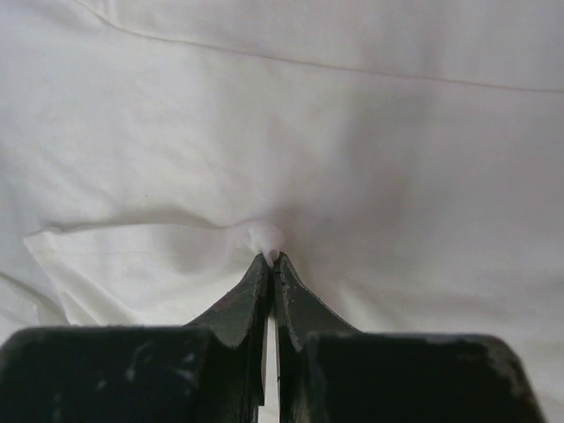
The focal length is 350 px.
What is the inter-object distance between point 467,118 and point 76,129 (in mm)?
183

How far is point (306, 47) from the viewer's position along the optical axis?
0.408ft

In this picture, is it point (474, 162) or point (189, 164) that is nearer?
point (474, 162)

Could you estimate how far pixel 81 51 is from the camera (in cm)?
16.0

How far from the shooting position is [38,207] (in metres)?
0.219

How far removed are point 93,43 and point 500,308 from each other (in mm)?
209

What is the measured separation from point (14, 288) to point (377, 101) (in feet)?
1.012

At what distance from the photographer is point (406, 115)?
121 mm

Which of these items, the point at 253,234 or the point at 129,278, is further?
the point at 129,278

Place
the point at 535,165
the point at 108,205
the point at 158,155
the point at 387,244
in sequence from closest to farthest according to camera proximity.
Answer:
the point at 535,165, the point at 387,244, the point at 158,155, the point at 108,205

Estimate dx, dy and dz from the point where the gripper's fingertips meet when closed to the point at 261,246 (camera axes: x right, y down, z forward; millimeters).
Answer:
(-5, -6, 11)

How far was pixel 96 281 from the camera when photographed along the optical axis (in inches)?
8.73

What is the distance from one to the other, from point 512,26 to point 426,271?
0.292 ft

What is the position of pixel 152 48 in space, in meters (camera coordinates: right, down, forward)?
(-0.055, -0.071, 0.147)

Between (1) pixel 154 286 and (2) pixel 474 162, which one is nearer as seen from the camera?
(2) pixel 474 162

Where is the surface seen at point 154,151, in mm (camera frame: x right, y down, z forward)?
(-61, -31, 167)

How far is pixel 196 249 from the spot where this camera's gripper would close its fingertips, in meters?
0.050

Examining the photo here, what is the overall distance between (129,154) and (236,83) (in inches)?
2.83

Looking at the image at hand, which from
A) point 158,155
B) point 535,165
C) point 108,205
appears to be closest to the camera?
point 535,165

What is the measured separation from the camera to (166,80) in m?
0.150

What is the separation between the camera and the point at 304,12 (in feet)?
0.393

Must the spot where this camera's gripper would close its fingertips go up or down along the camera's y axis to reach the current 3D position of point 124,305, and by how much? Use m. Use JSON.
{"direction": "down", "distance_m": 0.038}

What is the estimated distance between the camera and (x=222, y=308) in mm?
87

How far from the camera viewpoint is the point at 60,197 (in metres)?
0.207

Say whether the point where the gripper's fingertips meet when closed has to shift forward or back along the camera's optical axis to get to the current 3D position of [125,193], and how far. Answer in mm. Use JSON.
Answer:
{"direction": "forward", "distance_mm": 37}

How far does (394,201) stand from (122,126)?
0.433 feet

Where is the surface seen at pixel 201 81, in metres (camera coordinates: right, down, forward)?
(-0.033, -0.056, 0.144)
